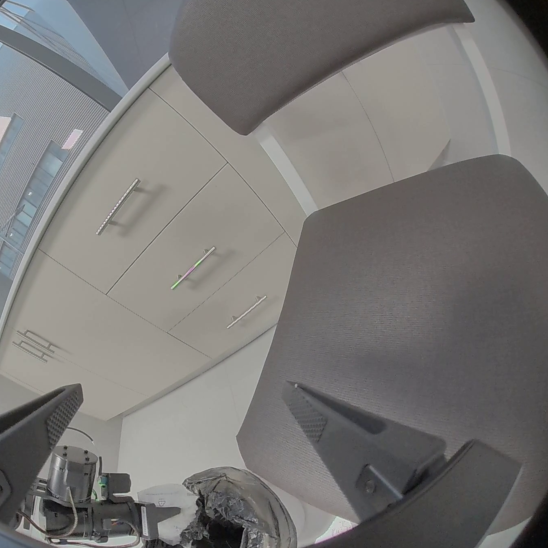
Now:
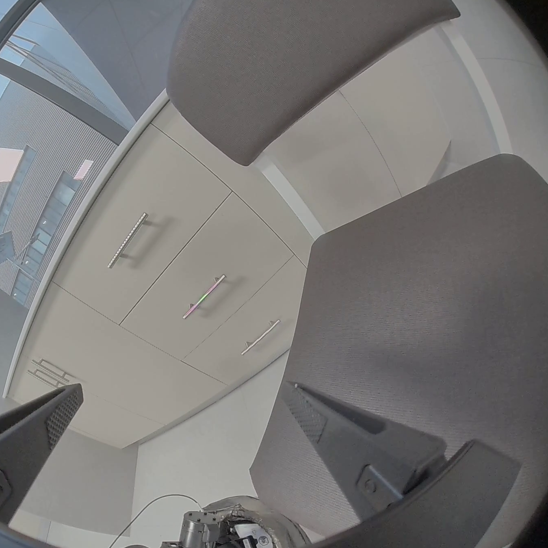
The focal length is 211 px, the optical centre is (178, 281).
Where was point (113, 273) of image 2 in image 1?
[101, 240]
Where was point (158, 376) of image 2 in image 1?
[144, 348]
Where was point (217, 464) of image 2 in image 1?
[200, 436]
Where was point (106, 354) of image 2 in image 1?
[92, 324]
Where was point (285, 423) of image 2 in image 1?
[273, 390]
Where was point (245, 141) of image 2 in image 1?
[245, 110]
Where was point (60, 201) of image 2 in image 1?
[47, 172]
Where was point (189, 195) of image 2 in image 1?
[184, 163]
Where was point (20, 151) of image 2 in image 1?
[7, 119]
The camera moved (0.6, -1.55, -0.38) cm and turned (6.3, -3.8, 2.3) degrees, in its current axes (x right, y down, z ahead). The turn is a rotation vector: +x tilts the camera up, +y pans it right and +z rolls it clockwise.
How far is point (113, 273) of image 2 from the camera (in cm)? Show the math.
Same point in image 1: (101, 240)
Lens distortion: small
With the camera's turn undone = (101, 240) rotated by (-6.3, 3.8, -2.3) degrees = (116, 267)
Disparity in y = 267 − 273 = -6 px, too small to triangulate
Depth by eye ≈ 49.9 cm
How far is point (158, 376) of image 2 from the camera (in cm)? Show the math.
Same point in image 1: (144, 348)
Lens distortion: small
With the camera's turn undone = (144, 348) rotated by (-6.3, 3.8, -2.3) degrees = (160, 375)
Disparity in x = 160 − 158 = 2 px, too small to triangulate
Depth by eye ≈ 66.8 cm
